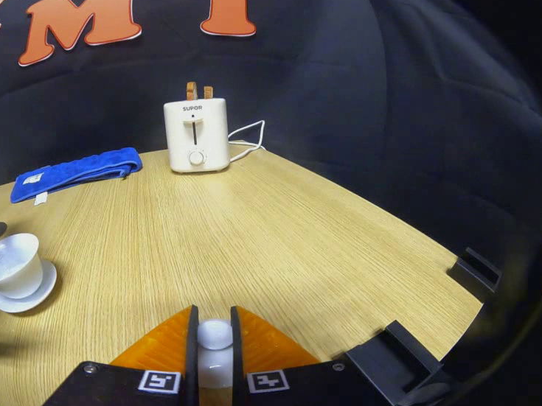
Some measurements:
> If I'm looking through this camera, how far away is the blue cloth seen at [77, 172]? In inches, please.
15.3
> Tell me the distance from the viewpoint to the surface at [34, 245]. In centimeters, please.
12.3
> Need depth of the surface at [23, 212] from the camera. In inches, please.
10.0
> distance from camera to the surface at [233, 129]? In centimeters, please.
72.6
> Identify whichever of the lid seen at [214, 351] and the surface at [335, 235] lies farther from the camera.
surface at [335, 235]
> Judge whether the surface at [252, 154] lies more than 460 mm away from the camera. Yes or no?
Yes.
